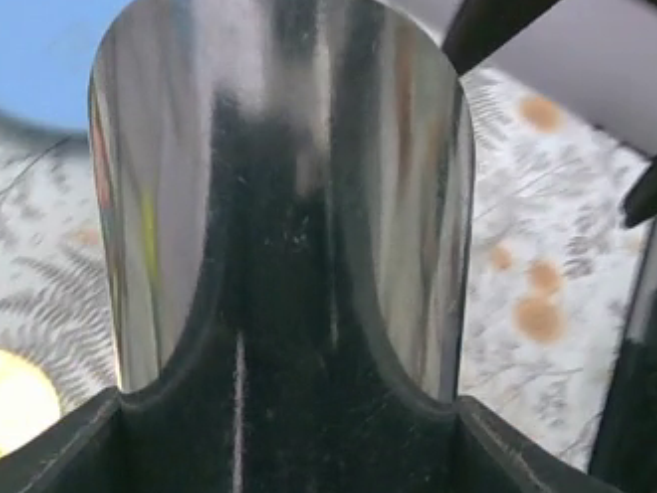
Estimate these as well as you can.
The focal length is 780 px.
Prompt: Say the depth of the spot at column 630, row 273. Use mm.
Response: approx. 629 mm

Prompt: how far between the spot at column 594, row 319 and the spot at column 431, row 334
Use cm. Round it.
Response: approx. 51 cm

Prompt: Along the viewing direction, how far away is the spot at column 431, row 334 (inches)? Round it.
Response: approx. 5 in

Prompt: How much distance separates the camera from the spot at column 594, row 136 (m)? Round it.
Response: approx. 0.71 m

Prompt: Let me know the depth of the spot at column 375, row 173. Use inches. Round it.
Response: approx. 4 in

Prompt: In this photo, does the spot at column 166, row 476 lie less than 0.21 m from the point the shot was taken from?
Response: yes

